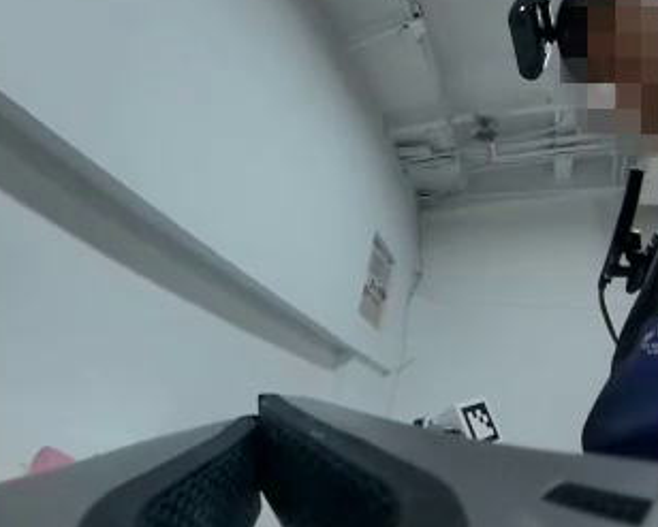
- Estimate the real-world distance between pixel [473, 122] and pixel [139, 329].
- About 220.7 cm apart.
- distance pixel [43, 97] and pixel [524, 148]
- Best guess: 290.6 cm.
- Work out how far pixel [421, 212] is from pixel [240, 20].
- approx 250.4 cm
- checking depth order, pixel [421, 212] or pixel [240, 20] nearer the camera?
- It's pixel [240, 20].
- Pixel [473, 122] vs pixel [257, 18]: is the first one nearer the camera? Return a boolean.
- False
